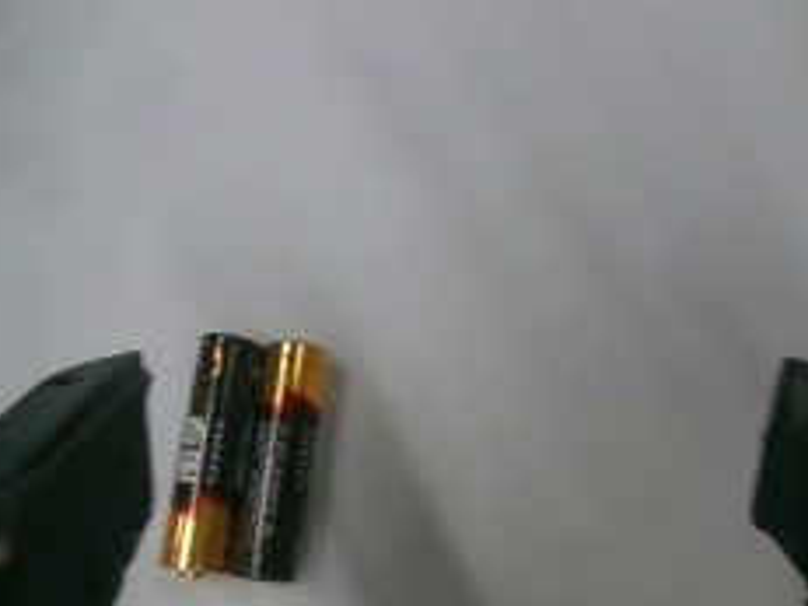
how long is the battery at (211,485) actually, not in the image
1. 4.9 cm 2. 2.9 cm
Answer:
1
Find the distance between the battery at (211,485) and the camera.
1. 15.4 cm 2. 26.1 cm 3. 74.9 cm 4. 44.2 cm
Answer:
1
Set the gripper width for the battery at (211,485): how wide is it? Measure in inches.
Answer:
0.6 in.
